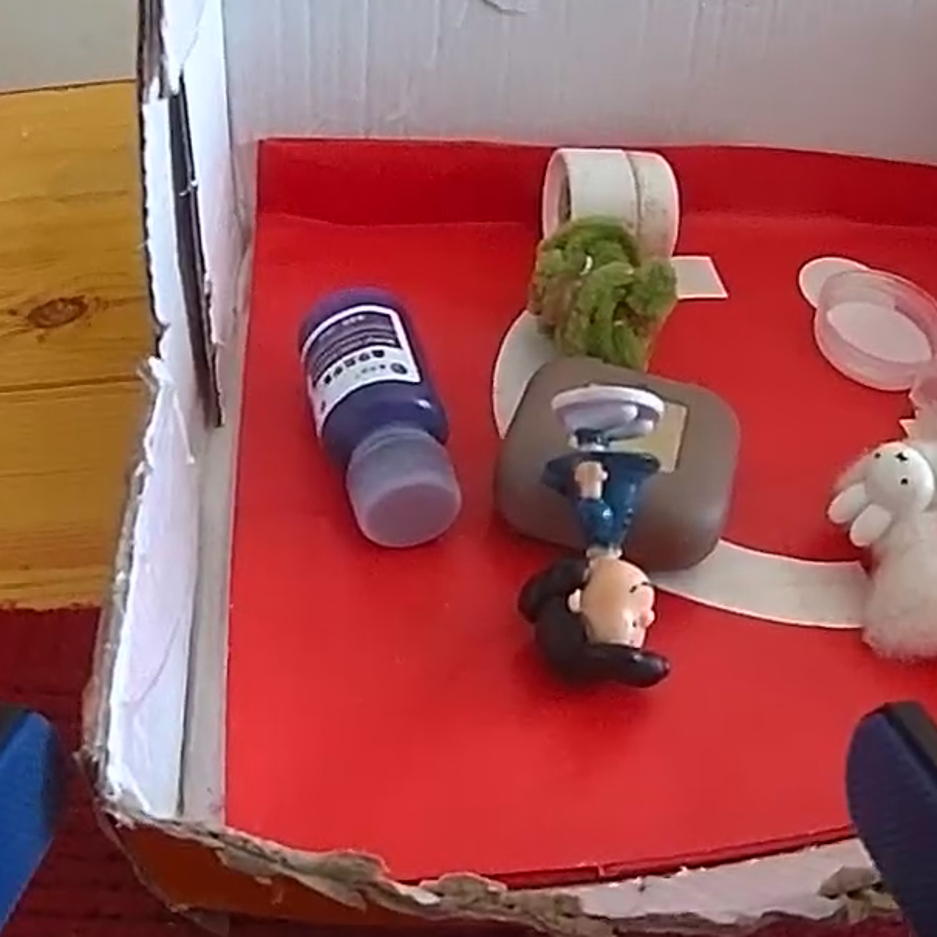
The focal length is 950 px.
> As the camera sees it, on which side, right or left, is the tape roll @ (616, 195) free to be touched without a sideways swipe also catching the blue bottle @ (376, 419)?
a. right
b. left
a.
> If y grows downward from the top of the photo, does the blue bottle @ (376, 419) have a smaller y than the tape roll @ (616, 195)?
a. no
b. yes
a.
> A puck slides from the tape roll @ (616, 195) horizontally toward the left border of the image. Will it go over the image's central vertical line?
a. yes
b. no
a.
